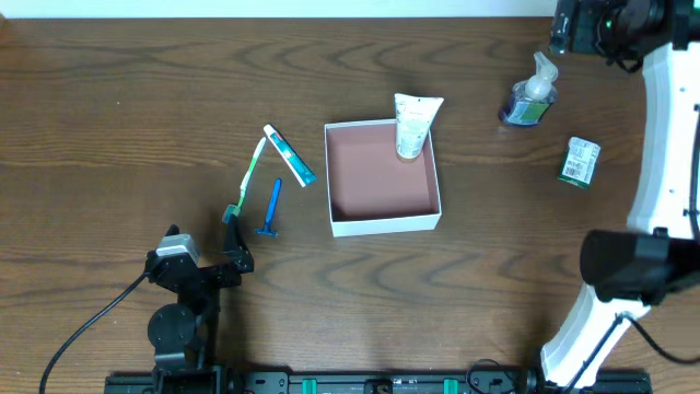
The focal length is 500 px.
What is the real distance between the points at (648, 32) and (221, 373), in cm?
62.9
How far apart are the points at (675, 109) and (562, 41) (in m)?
0.239
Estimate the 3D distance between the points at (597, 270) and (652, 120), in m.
0.160
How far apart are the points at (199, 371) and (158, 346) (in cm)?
9.7
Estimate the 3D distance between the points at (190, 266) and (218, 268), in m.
0.040
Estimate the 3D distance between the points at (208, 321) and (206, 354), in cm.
4.3
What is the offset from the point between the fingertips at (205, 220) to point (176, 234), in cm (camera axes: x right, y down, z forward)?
-4.4, 2.2, 0.3
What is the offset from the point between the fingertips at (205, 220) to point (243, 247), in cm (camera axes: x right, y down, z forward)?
6.2, 4.0, -1.6
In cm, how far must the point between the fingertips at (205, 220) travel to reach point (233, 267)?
8.9
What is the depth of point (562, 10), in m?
0.643
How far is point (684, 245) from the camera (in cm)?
51.0
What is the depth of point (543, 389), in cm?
68.1
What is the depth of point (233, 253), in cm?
69.7
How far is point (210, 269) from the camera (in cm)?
68.9
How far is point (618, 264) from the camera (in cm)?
48.0
